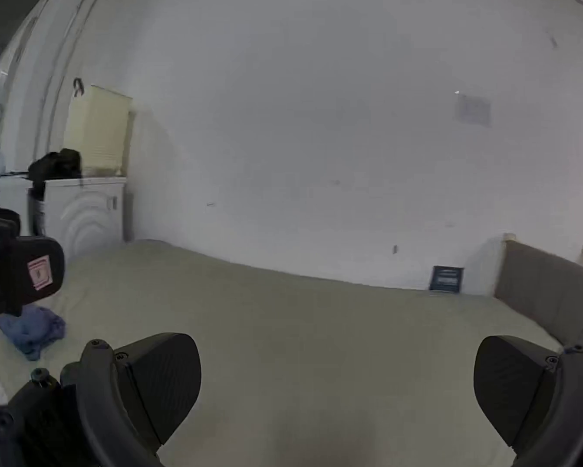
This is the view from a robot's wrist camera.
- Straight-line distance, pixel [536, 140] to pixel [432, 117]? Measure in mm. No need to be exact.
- Approx. 686 millimetres
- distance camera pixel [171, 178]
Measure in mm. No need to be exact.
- Approx. 1309 millimetres
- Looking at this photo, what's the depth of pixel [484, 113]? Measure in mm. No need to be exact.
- Approx. 884 millimetres
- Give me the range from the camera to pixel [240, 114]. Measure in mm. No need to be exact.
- Approx. 1160 millimetres
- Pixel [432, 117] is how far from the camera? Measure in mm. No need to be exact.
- Approx. 961 millimetres
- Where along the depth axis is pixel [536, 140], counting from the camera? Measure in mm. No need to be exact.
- Approx. 817 millimetres
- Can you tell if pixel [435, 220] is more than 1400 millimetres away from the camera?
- No
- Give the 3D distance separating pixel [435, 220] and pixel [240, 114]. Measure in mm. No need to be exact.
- Approx. 1110 millimetres
